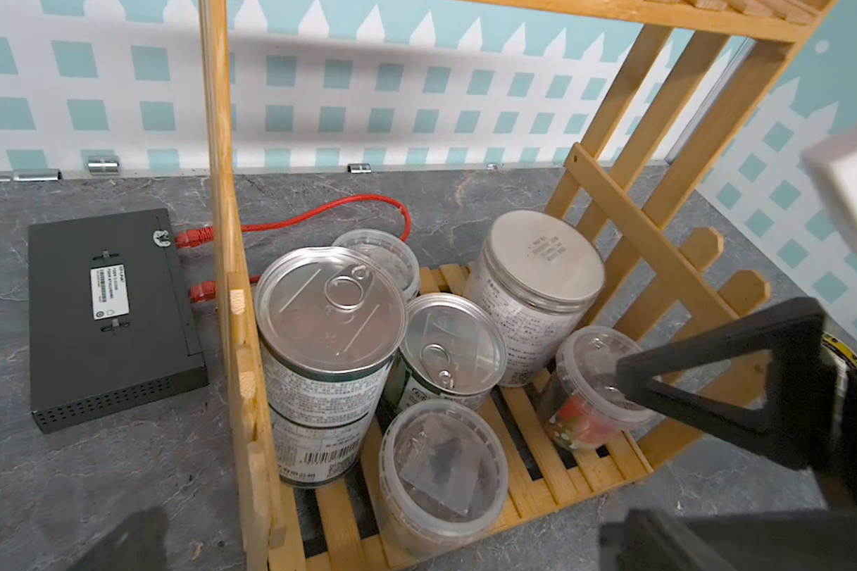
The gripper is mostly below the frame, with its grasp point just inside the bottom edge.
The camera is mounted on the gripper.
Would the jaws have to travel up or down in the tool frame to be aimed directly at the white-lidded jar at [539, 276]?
down
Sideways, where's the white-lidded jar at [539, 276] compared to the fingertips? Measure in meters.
0.098 meters right
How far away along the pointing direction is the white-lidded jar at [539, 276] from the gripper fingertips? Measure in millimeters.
210 millimeters
